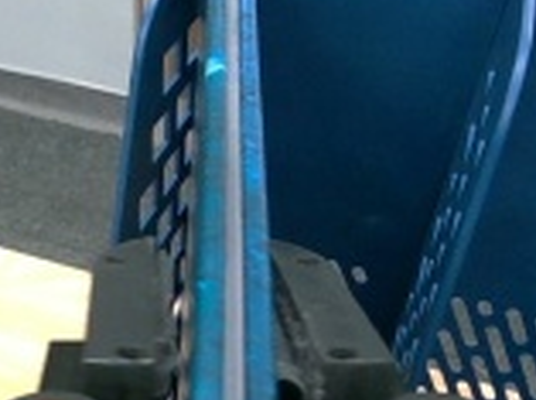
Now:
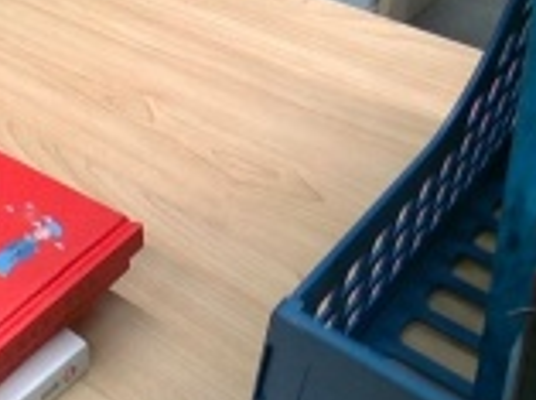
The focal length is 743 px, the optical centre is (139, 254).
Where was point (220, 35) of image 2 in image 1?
out of view
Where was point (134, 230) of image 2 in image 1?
out of view
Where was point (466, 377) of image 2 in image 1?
out of view
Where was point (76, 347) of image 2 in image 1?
out of view
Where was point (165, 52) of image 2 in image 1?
out of view
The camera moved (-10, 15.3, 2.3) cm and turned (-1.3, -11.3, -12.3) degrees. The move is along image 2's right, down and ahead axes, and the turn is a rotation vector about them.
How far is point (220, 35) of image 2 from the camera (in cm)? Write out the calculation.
Match in image 1: out of view, so can't triangulate
Depth by eye ≈ 45.3 cm
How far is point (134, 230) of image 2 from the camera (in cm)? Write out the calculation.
Match in image 1: out of view, so can't triangulate
Depth by eye ≈ 27.6 cm
